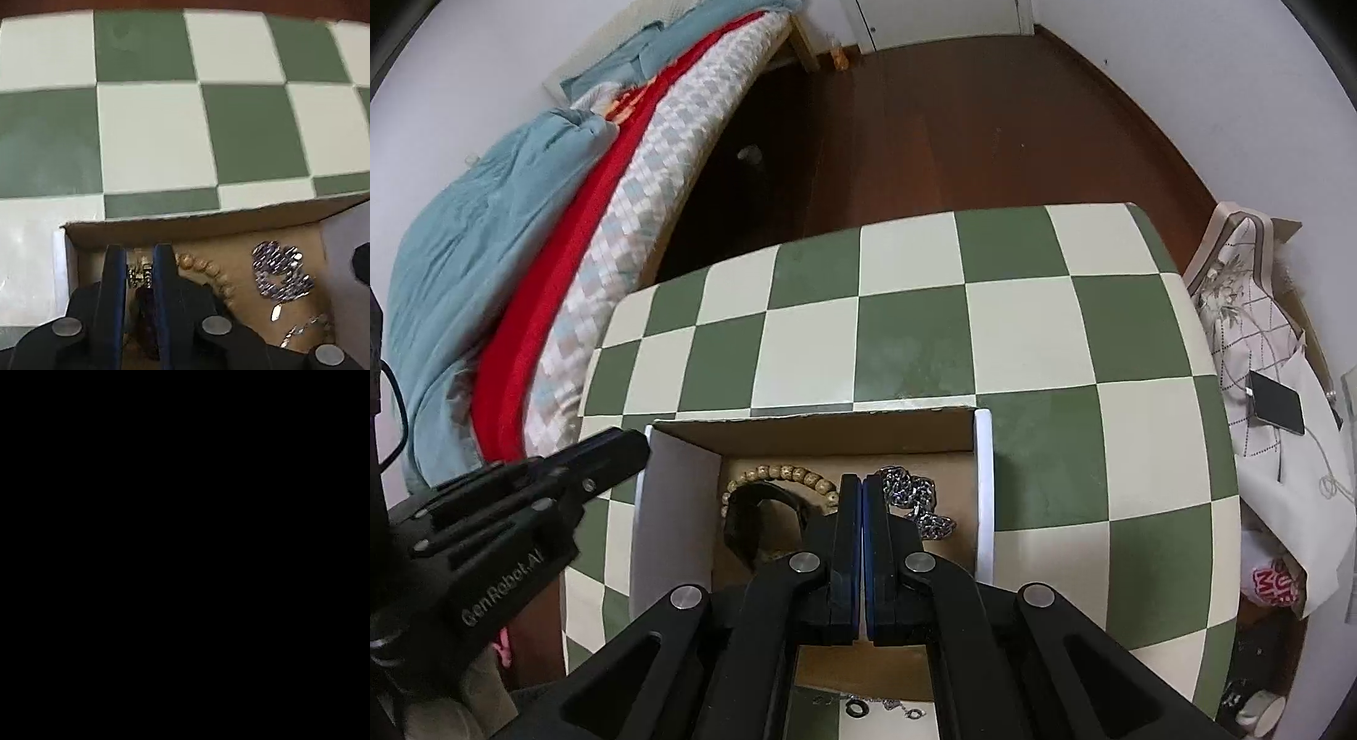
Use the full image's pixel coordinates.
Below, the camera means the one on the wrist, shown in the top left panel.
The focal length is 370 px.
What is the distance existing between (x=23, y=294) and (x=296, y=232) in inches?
7.34

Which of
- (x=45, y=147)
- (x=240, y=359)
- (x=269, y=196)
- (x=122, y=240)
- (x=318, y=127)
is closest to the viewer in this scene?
(x=240, y=359)

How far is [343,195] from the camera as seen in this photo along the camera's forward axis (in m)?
0.190

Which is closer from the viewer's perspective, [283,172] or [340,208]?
[340,208]

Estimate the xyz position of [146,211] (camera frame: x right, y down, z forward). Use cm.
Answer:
(-2.5, 1.7, 23.6)

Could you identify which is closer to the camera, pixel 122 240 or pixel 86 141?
pixel 122 240

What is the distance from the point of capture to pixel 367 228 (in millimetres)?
209

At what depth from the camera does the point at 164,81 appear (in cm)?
26.6

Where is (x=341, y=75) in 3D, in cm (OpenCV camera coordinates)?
(14.8, -9.8, 31.0)

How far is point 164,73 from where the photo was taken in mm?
268

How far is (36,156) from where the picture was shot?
22.9cm

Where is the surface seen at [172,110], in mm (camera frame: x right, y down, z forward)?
(-8, -53, 260)

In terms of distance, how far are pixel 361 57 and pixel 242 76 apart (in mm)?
149

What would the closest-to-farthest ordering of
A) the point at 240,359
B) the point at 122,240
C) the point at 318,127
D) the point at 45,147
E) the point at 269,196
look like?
the point at 240,359 < the point at 122,240 < the point at 45,147 < the point at 269,196 < the point at 318,127

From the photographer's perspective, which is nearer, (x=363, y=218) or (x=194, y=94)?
(x=363, y=218)

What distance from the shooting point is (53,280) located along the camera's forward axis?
210 millimetres

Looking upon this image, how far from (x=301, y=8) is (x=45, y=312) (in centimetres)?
107.1

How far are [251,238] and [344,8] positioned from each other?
1.109m

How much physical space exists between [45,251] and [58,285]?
0.257 ft

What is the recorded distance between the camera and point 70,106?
0.244m

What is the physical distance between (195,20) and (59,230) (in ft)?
0.723

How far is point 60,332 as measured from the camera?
70mm

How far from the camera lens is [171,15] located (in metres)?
0.287
